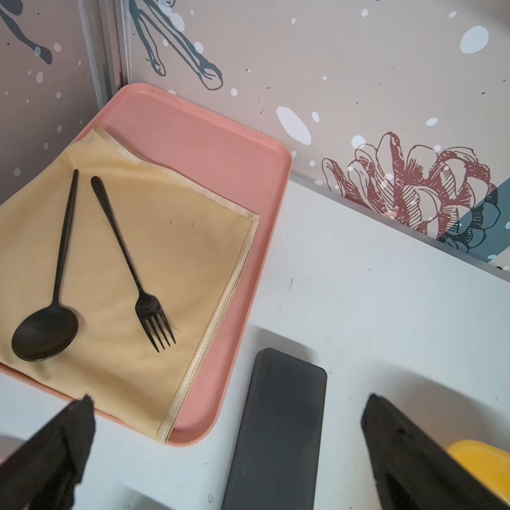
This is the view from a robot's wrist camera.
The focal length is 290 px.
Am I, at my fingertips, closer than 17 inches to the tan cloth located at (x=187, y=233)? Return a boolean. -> True
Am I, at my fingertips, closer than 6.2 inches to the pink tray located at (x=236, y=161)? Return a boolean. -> False
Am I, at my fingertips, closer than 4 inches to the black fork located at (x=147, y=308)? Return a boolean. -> False
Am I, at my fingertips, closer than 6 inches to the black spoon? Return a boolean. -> False
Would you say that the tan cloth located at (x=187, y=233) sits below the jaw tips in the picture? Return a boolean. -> False
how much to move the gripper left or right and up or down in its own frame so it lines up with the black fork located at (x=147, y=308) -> Left by 3.2 inches / down by 3.7 inches
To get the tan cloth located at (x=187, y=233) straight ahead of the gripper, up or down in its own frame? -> Down
